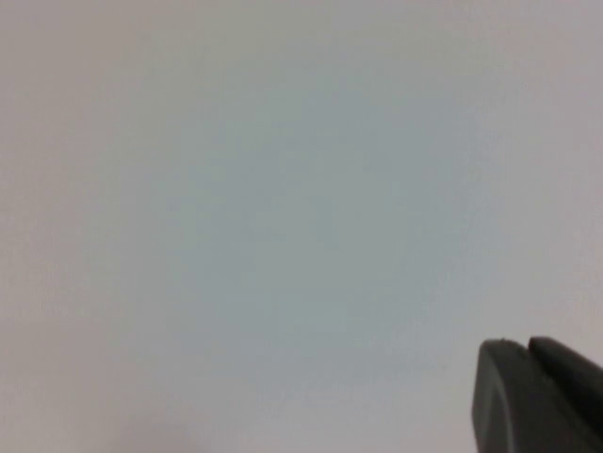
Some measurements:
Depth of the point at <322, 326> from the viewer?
I'd estimate 13.7 inches.

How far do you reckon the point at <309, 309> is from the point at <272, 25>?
It comes to 6.6 inches.

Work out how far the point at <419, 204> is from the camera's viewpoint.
Roughly 13.2 inches from the viewpoint.

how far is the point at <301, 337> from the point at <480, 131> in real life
They're about 6.3 inches apart.

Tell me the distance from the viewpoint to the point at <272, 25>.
12.9 inches or so.

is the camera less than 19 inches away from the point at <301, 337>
yes

